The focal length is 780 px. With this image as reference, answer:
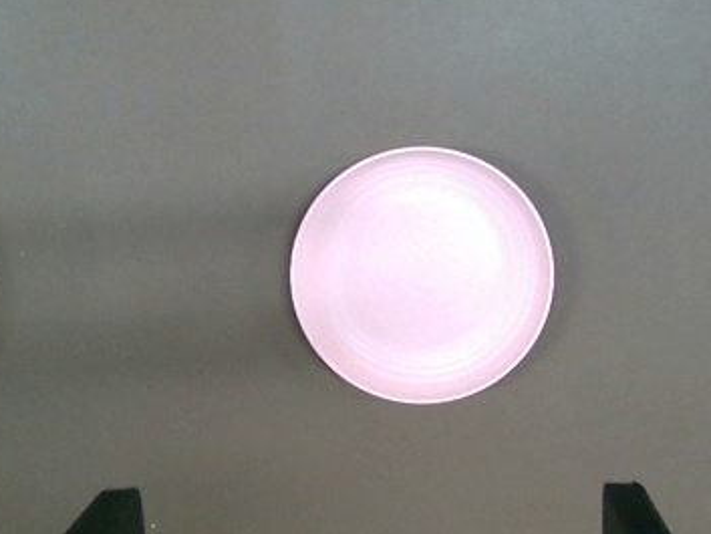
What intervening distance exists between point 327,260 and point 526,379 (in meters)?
0.18

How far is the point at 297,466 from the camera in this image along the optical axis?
65.2cm

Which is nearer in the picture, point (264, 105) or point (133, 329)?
point (264, 105)

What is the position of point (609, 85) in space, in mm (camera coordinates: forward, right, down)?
(564, 190, -136)

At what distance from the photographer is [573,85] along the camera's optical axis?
566 millimetres

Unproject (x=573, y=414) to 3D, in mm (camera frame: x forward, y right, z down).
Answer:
(620, 175, 118)

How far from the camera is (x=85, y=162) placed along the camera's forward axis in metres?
0.61

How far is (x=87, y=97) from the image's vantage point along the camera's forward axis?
604 mm

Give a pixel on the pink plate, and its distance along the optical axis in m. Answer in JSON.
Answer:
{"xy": [421, 277], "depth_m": 0.599}

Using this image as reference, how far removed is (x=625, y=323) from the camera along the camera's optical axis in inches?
23.63

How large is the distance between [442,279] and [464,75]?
0.15 metres

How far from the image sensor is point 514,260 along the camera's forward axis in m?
0.58

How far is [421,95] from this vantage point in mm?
579

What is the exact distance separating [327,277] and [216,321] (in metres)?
0.10

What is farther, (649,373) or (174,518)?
(174,518)

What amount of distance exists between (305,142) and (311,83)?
4.4cm

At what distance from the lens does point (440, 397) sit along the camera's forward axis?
0.61 metres

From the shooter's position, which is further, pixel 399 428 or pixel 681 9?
pixel 399 428
